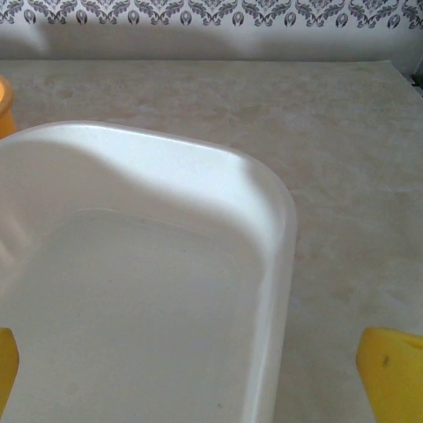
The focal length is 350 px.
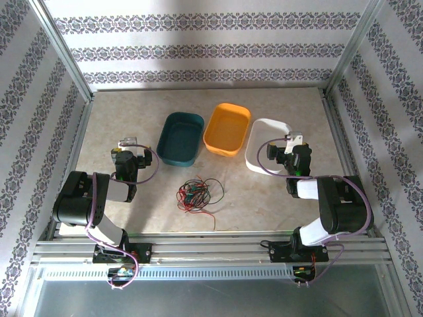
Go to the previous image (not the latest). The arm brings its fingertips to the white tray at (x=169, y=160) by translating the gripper 0.4 inches to the left, 0.6 inches up and 4.9 inches forward.
